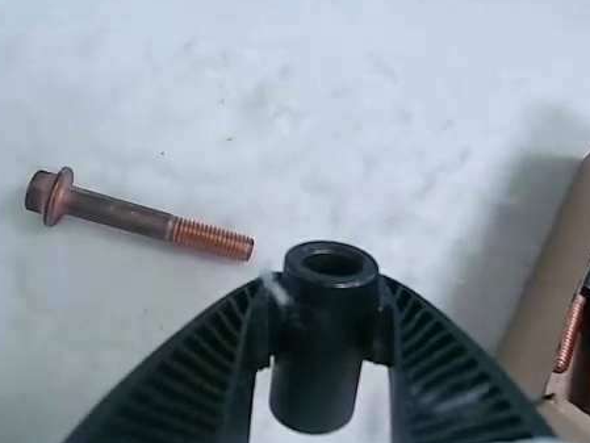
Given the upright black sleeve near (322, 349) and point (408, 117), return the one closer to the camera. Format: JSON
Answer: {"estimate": "upright black sleeve near (322, 349)"}
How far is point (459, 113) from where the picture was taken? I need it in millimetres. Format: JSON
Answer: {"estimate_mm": 265}
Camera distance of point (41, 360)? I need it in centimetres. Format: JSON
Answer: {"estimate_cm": 18.9}
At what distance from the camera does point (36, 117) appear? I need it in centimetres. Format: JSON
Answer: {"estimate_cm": 23.0}
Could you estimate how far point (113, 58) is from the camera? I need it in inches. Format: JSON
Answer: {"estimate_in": 9.8}
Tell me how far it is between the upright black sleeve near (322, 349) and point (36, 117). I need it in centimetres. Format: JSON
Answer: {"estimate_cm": 16.0}
